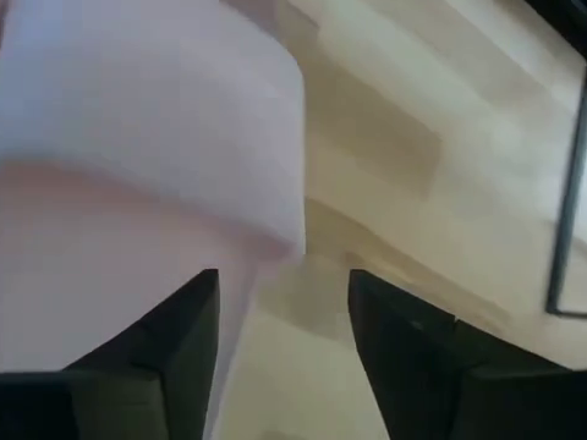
1. How far are you from the pink slide at <137, 160>? Measure from the fingertips. Reply in plain English.
From the end effector fingertips to the pink slide at <137, 160> it is 77 millimetres.
